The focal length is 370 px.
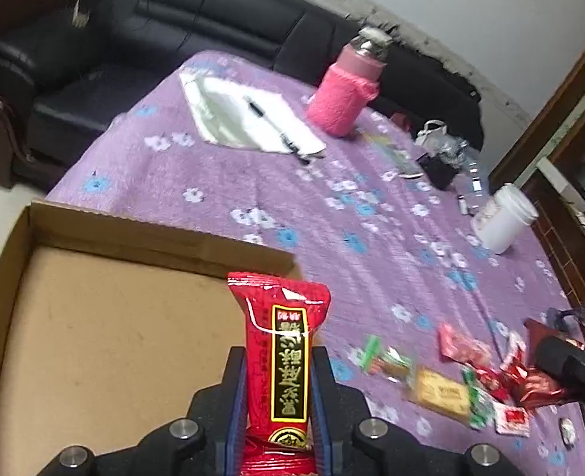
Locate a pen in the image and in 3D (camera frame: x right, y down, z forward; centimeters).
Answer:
(288, 143), at (-0.5, -12.8, 48.4)

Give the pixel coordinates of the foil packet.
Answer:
[535,386]

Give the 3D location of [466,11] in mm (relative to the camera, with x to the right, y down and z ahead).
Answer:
(847, -1106, 1375)

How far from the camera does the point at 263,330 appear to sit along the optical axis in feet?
0.357

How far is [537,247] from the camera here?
0.747 meters

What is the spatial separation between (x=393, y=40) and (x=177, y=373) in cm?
170.7

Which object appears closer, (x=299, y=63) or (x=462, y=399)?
(x=462, y=399)

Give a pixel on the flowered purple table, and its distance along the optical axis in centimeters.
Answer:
(371, 243), 41.4 centimeters

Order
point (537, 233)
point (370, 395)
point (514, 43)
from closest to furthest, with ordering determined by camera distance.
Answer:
point (370, 395) → point (537, 233) → point (514, 43)

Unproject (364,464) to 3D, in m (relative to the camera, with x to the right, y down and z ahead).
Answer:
(0.016, 0.048, 0.067)

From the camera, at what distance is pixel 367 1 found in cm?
139.7

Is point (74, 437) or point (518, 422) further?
point (518, 422)

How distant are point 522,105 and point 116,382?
7.250 feet

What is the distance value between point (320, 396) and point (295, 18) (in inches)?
59.01

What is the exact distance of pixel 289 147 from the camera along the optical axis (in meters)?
0.481

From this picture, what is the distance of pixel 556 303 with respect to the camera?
1.962 ft

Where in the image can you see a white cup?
[502,219]

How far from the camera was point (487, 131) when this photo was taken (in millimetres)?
1795

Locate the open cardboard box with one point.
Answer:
[104, 338]

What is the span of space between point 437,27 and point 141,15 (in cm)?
132.1

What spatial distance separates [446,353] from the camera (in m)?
0.333

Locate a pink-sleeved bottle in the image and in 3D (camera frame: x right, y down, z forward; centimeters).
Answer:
(351, 85), at (8.9, -23.0, 51.5)

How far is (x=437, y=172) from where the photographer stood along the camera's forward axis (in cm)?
64.4
